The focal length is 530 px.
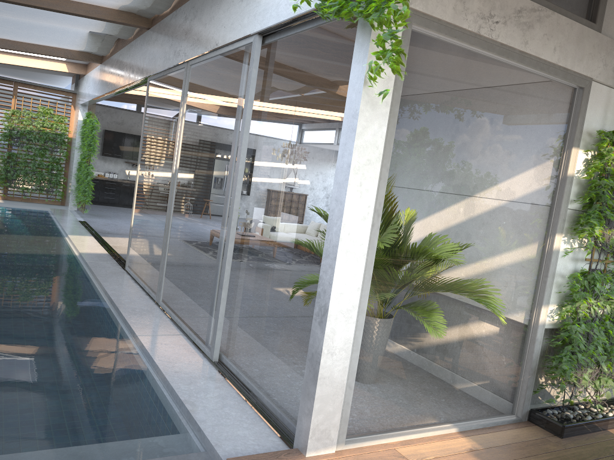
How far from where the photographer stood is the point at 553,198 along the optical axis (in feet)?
13.0

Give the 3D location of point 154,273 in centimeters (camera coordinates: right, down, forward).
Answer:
(-179, 51, 628)

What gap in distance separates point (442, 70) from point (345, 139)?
802 mm

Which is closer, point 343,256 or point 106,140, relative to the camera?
point 343,256

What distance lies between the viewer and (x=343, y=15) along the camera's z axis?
2871 millimetres

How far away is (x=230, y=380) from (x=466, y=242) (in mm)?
2071

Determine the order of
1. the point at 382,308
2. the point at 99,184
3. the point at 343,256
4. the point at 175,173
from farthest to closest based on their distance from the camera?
the point at 99,184 → the point at 175,173 → the point at 382,308 → the point at 343,256

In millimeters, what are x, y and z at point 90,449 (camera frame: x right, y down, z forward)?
(-1230, 1250, 3025)

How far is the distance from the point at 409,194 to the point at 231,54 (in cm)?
236

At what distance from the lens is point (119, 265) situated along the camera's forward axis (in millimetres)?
7888

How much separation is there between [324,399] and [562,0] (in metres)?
3.14

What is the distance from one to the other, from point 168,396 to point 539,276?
290 cm

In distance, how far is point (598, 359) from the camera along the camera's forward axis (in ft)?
13.4

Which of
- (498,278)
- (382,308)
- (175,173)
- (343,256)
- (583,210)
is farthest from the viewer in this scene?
(175,173)

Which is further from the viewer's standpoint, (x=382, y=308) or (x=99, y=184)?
(x=99, y=184)

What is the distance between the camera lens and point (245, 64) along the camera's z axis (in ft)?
14.5

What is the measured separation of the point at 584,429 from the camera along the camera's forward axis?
160 inches

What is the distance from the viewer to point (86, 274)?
724 centimetres

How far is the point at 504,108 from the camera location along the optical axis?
3574 millimetres

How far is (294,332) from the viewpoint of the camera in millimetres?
3534

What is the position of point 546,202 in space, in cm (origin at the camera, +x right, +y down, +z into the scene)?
(178, -21, 394)

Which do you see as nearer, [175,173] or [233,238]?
[233,238]

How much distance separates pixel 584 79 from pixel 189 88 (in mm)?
3793
